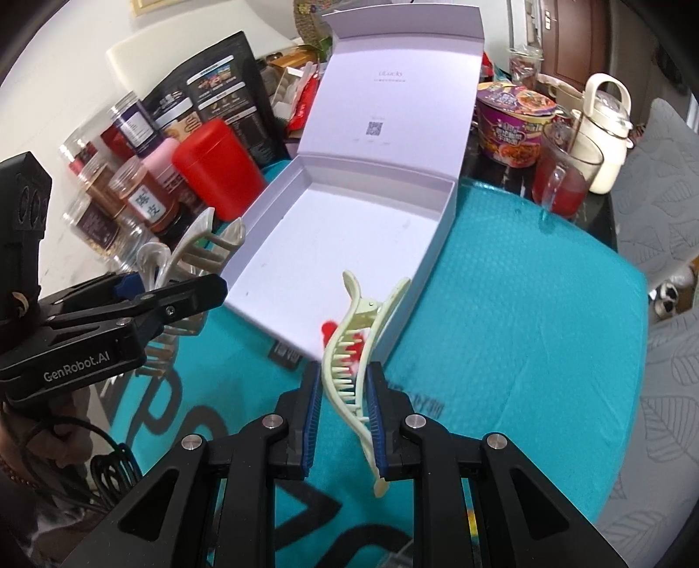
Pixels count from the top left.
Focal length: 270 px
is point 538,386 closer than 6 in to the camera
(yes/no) no
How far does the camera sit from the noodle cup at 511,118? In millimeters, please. 248
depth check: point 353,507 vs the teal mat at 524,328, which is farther teal mat at 524,328
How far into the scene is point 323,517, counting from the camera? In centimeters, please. 18.9
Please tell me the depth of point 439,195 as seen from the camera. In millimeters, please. 277
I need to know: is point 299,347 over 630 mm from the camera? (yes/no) no
